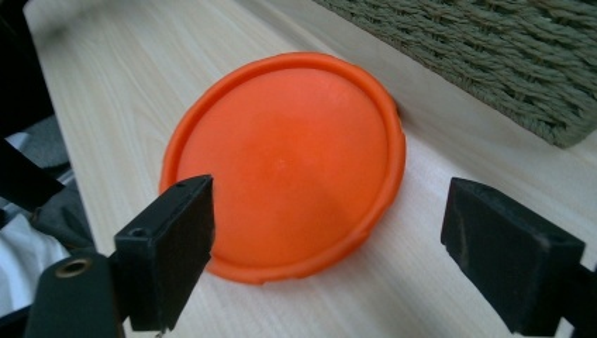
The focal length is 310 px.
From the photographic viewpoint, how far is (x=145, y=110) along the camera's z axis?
266 millimetres

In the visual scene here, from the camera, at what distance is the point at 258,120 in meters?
0.209

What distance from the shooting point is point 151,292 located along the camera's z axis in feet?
0.211

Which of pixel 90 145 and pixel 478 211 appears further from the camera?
pixel 90 145

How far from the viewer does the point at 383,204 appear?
0.490 feet

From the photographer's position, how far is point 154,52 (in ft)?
0.987

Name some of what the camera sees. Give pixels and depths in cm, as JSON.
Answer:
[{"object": "plate", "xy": [285, 159], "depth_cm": 19.4}]

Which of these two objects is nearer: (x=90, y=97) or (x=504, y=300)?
(x=504, y=300)

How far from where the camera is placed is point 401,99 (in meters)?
0.196

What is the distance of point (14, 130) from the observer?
129.0 centimetres

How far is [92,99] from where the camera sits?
0.298 m

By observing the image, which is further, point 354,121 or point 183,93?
point 183,93

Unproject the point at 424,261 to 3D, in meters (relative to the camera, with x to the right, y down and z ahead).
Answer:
(0.063, 0.046, 0.151)

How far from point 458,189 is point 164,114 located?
236 millimetres

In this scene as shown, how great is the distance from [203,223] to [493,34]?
155 mm

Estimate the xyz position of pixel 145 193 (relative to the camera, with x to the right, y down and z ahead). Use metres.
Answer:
(-0.112, 0.018, 0.224)

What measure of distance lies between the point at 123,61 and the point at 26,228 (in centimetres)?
21.4
